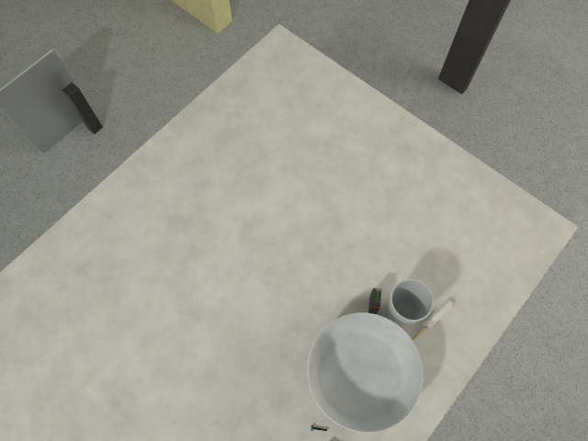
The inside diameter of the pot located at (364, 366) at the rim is 20.9 centimeters.
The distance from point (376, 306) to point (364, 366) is 12.2 centimeters.
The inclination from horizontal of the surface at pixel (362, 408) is 0 deg.
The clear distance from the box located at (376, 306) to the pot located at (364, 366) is 2.0 centimeters.
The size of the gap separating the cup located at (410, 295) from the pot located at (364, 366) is 1.1 centimeters.
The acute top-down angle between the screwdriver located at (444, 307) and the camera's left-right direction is 42 deg.
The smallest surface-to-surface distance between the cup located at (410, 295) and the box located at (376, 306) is 1.7 centimeters.
